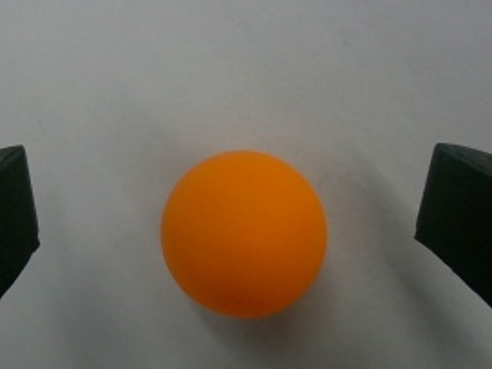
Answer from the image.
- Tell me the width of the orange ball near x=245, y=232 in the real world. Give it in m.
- 0.04 m
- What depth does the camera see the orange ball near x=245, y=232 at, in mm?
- 88 mm
